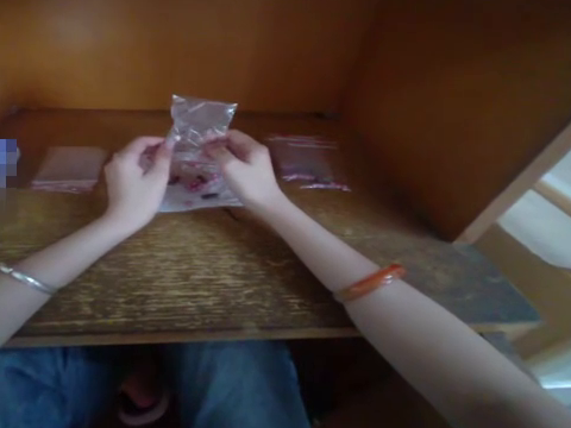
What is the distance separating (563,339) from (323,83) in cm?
59.6

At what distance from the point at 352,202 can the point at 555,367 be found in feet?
1.629

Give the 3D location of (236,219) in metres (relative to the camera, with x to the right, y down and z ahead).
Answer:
(-0.055, 0.007, 0.430)

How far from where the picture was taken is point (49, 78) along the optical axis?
20.06 inches

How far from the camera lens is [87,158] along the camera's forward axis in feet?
1.506

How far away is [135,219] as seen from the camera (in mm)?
342

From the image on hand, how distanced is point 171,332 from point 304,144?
0.342m

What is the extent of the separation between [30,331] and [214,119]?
0.960ft

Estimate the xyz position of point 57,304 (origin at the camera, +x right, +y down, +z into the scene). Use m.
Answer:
(-0.189, 0.100, 0.317)

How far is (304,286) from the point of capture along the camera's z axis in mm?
380

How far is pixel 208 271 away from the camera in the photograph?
1.222 feet

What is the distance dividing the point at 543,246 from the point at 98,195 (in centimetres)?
57.9

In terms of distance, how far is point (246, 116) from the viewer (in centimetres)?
60.5

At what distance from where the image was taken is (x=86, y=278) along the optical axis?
33.5 centimetres

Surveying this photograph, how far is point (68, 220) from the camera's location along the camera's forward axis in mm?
381

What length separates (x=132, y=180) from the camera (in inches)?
13.29

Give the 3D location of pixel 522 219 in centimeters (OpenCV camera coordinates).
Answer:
(33.1, -0.1, 65.7)
